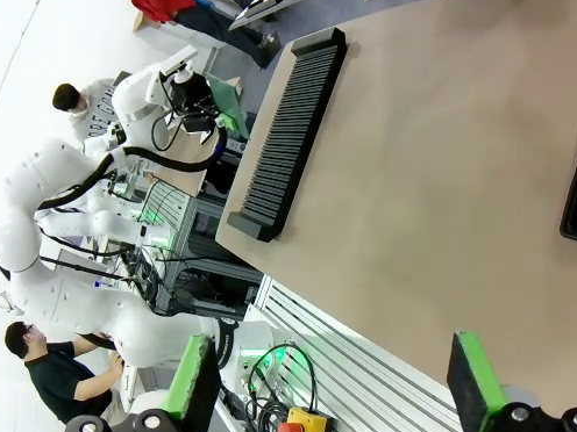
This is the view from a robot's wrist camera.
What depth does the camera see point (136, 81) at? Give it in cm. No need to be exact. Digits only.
78
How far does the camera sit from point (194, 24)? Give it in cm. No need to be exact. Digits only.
329
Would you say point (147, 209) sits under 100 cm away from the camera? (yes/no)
No
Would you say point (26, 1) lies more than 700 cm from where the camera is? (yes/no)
No
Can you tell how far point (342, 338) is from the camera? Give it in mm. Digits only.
843
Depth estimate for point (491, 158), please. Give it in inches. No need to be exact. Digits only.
19
